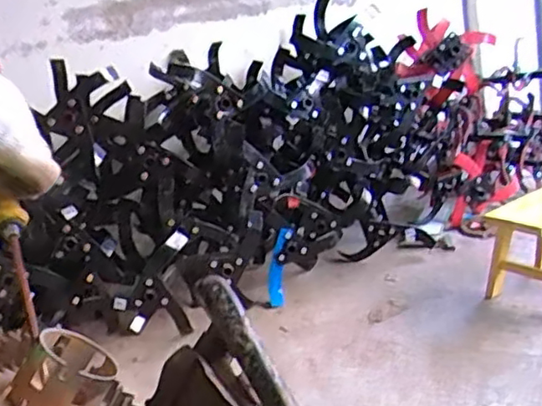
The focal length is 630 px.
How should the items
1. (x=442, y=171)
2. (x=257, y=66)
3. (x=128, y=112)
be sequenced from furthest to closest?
(x=442, y=171), (x=257, y=66), (x=128, y=112)

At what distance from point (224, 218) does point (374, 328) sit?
529mm

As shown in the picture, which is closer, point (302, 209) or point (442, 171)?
point (302, 209)

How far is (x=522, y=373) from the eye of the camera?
55.35 inches

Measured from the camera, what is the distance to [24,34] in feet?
6.05

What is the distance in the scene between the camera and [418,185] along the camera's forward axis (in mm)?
2223

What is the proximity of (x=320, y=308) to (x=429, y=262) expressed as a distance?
42.0 centimetres

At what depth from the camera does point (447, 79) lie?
6.543 ft

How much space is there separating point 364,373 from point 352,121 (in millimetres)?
927

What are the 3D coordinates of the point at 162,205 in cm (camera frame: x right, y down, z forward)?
(-28.2, 0.8, 165.7)

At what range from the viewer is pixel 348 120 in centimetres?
211.0

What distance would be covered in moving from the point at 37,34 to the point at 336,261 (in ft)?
3.79

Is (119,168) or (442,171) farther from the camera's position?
(442,171)

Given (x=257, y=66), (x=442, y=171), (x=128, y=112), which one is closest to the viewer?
(x=128, y=112)

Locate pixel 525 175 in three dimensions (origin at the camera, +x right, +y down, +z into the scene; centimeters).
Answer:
(95.1, -10.5, 230.1)

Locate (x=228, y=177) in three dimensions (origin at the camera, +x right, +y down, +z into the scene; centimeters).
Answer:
(-12.0, -7.2, 179.2)

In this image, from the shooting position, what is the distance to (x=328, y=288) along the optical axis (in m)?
1.95

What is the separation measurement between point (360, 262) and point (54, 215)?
95.8 cm

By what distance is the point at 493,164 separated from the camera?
2.28m

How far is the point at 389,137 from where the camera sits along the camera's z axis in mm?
2151

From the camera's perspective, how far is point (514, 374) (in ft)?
4.61

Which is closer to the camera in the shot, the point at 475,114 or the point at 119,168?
the point at 119,168

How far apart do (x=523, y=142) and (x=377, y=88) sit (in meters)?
0.62
